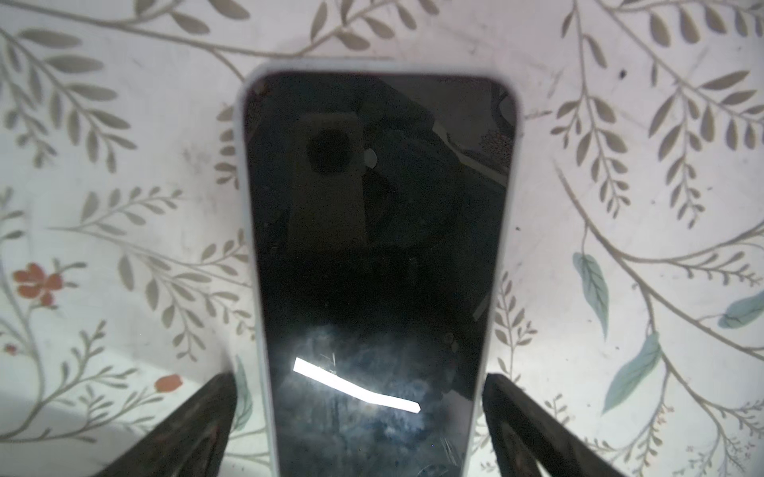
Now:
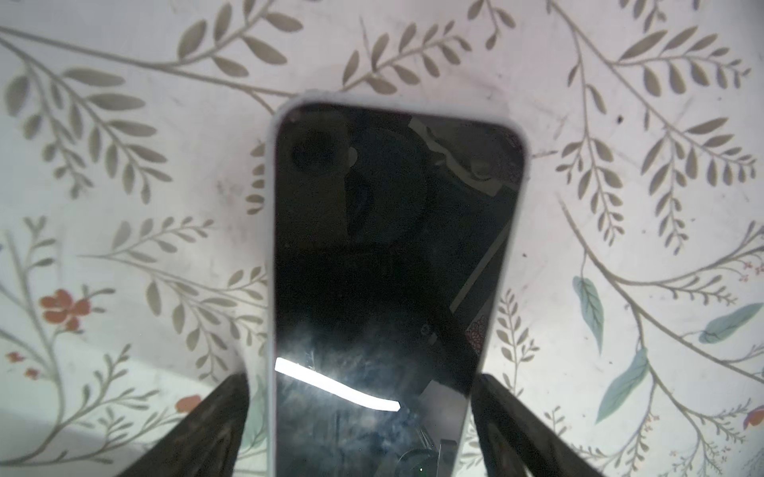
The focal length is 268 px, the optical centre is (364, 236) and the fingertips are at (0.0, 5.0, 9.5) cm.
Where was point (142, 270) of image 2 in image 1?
[112, 243]
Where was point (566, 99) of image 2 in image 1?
[560, 52]
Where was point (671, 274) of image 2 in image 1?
[685, 250]
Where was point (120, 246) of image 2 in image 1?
[88, 218]
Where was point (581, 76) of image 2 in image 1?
[577, 25]
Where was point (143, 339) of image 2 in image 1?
[117, 315]
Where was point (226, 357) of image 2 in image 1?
[203, 335]
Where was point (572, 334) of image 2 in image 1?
[573, 316]
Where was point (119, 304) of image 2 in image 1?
[91, 278]
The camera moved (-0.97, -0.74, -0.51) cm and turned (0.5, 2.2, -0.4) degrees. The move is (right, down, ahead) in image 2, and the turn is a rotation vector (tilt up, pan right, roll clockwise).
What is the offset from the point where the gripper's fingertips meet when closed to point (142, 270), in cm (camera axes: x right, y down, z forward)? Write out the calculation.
In image 1: (112, 243)
Lens distortion: small
With the camera's turn undone = (112, 243) rotated by (-0.5, -2.2, 0.4) degrees = (92, 244)
Shift in x = 92 - 142 = -50 px
Pixels from centre = 92 - 364 = -272 px
Depth = (focal length * move right - pixels from centre * move ahead) / shift = (268 * (-0.97) - (-272) * (-0.51)) / (-50) = (-259.96 - 138.72) / (-50) = -398.68 / (-50) = 8.0 cm
Right of the camera = (x - centre x) * depth / focal length = (142 - 364) * 8.0 / 268 = -6.6 cm
Down from the camera = (y - centre y) * depth / focal length = (270 - 236) * 8.0 / 268 = 1.0 cm
Offset = (right, down, depth) - fingertips = (-6.6, 1.0, 8.0) - (0.0, 5.0, 9.5) = (-6.6, -4.0, -1.5) cm
If I closed now, would that point be between the fingertips? no
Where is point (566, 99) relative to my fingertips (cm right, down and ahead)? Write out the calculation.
In image 1: (560, 52)
Lens distortion: small
With the camera's turn undone = (560, 52) rotated by (-0.5, -2.2, 0.4) degrees = (545, 62)
Shift in y = 62 - 99 = -37 px
Pixels from centre = 62 - 236 = -174 px
Depth = (focal length * move down - pixels from centre * move ahead) / shift = (268 * (-0.74) - (-174) * (-0.51)) / (-37) = (-198.32 - 88.74) / (-37) = -287.06 / (-37) = 7.8 cm
Right of the camera: about 5.9 cm
Down from the camera: about -3.7 cm
Offset = (right, down, depth) - fingertips = (5.9, -3.7, 7.8) - (0.0, 5.0, 9.5) = (5.9, -8.7, -1.7) cm
If I closed now, would that point be between the fingertips? no
